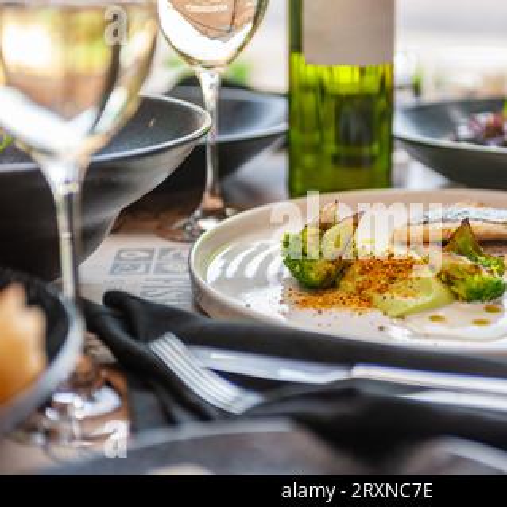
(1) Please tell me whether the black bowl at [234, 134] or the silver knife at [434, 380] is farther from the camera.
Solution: It would be the black bowl.
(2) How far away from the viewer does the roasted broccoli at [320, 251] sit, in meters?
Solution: 0.717 metres, roughly.
